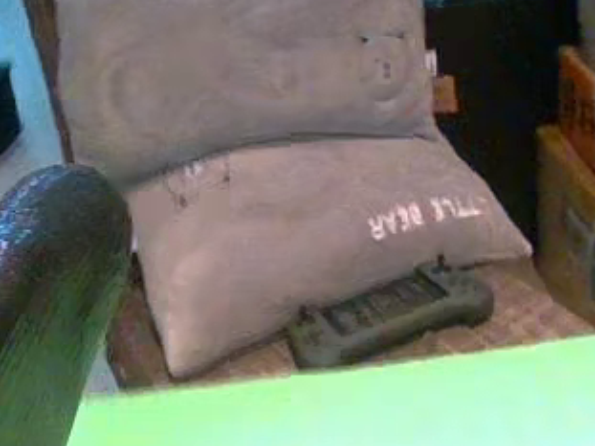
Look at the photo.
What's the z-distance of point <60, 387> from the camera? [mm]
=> 86 millimetres.
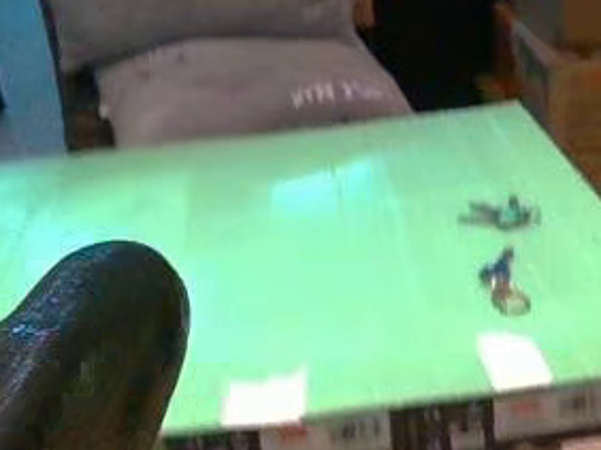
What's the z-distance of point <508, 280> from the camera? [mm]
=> 578 millimetres.
